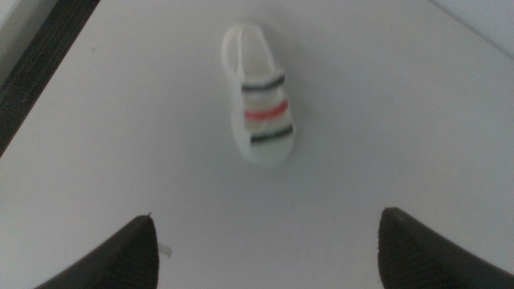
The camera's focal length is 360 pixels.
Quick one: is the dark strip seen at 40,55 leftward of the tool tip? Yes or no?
Yes
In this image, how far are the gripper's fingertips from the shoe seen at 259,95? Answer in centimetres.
Approx. 23.1 centimetres
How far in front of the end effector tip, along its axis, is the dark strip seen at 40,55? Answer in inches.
Approx. 9.2 inches
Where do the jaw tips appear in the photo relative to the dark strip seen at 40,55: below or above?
Below
